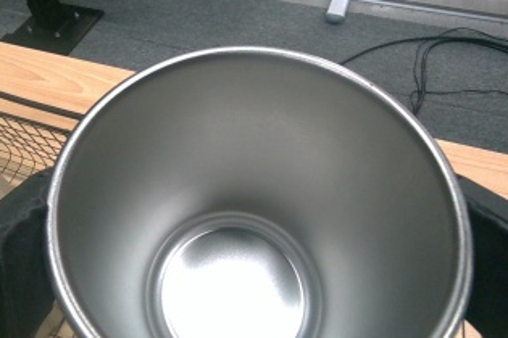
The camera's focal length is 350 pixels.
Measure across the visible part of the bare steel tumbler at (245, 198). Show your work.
Physical size ≈ 8.0 cm
Edge pixels: (49, 198), (462, 198)
Size in the image = 462 - 49 = 413 px
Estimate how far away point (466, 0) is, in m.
1.424
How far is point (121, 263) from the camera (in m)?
0.089
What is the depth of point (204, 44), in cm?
136.7
